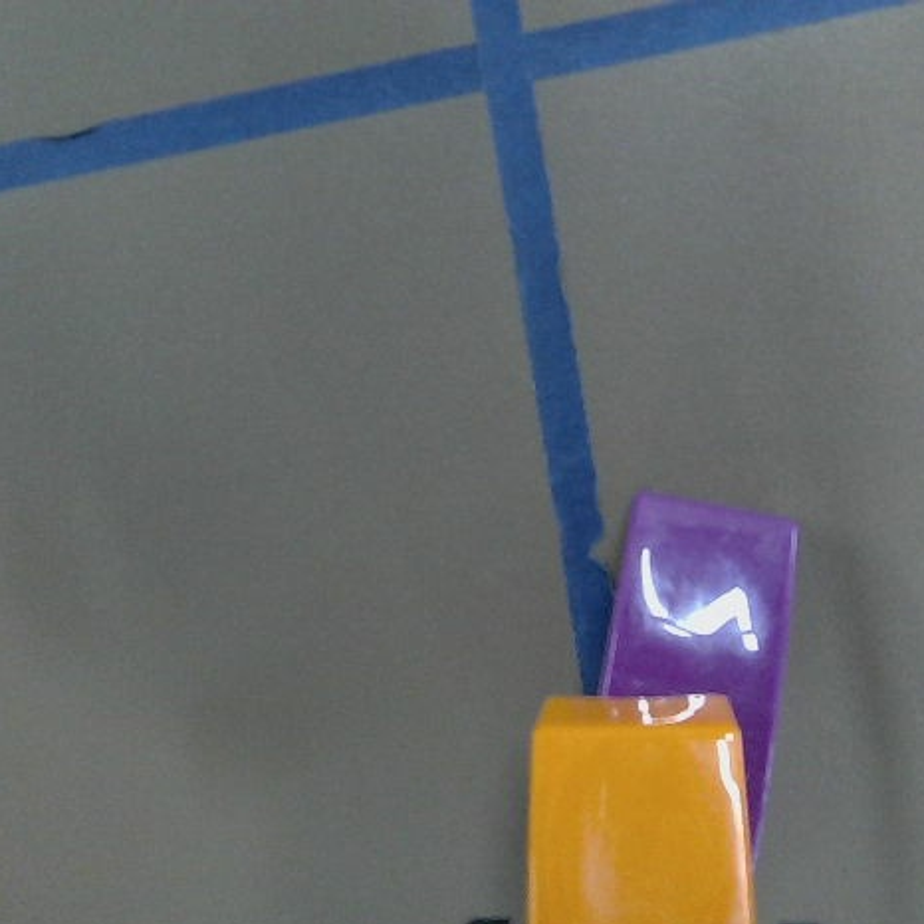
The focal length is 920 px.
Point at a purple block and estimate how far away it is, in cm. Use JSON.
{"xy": [706, 589], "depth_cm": 18.5}
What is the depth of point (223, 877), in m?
0.20
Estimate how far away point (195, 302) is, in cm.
19.6
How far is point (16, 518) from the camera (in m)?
0.20
